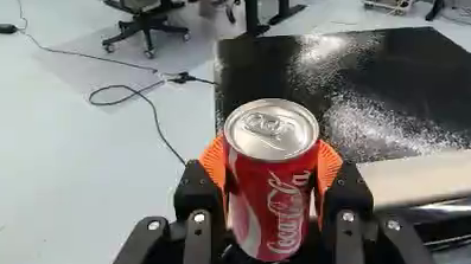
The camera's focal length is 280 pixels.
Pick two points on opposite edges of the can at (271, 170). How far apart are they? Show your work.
Actual size ≈ 11.3 cm
Edges: (271, 98), (271, 261)
Size in pixels = 261 - 98 = 163 px
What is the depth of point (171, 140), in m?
1.418
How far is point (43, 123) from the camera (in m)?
1.500
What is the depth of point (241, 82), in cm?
43.5
